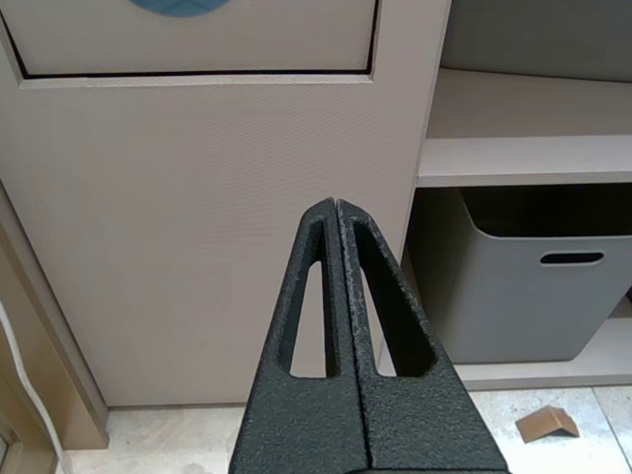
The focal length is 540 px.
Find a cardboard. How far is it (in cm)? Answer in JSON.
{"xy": [548, 422], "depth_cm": 78.8}
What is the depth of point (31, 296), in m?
0.57
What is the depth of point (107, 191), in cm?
53.1
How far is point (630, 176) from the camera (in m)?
0.58
